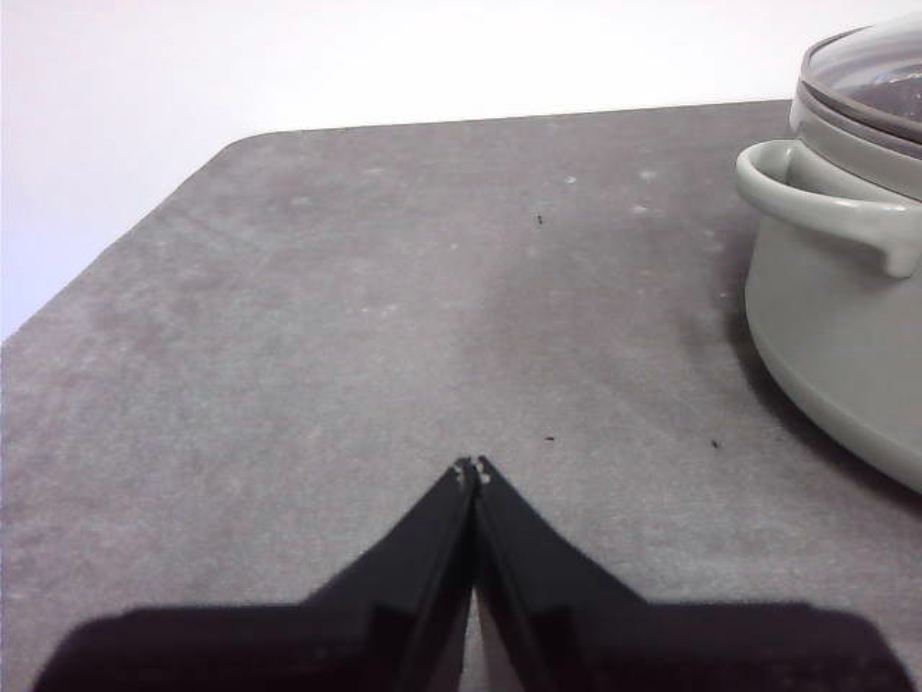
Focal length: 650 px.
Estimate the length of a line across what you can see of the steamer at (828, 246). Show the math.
Physical span ≈ 18.4 cm
Opposite edges: (828, 38), (828, 433)
Span in the image = 433 − 38 = 395 px
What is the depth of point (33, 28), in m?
0.696
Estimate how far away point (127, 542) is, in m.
0.278
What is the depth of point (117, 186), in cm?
79.4
